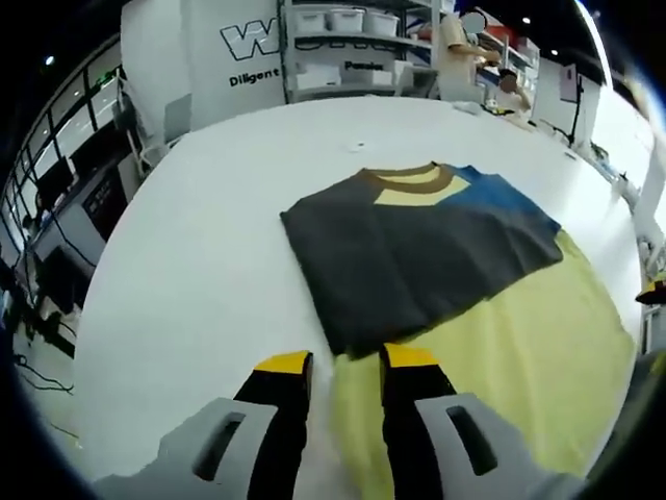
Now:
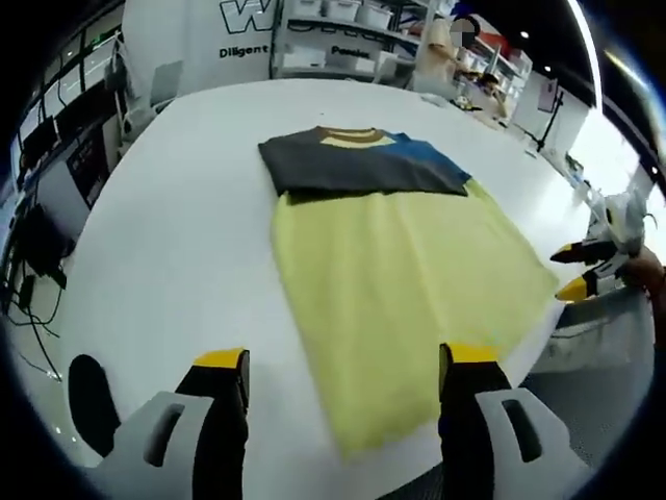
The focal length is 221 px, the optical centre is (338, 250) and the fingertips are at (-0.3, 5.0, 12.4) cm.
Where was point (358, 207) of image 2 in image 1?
[462, 338]
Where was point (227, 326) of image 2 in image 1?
out of view
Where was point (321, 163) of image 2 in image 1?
[386, 246]
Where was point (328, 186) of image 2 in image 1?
[416, 316]
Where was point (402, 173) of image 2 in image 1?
[498, 247]
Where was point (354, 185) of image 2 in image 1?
[450, 296]
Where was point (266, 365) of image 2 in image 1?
out of view
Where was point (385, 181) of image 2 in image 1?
[486, 273]
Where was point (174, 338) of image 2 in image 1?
out of view
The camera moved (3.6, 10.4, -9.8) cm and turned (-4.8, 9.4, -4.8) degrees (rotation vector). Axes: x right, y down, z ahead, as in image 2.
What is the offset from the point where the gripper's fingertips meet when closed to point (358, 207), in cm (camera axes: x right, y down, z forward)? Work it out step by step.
Same point in image 1: (462, 338)
Lens distortion: too large to triangulate
Depth: about 24.2 cm
Right of the camera = (x - centre x) * depth / focal length = (358 - 338) * 24.2 / 221 = 2.2 cm
Down from the camera = (y - centre y) * depth / focal length = (207 - 250) * 24.2 / 221 = -4.7 cm
From the fingertips = (right, down, depth) - fingertips = (2.2, -4.7, 24.2) - (-0.3, 5.0, 12.4) = (2.5, -9.7, 11.8) cm
Is that point where the fingertips would close? no
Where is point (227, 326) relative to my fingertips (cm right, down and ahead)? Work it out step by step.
Same point in image 1: out of view, so can't triangulate
Depth: about 14.6 cm
Right of the camera: about -8.4 cm
Down from the camera: about 5.8 cm
From the fingertips = (right, down, depth) - fingertips = (-8.4, 5.8, 14.6) - (-0.3, 5.0, 12.4) = (-8.1, 0.8, 2.2) cm
Is that point where the fingertips would close? no
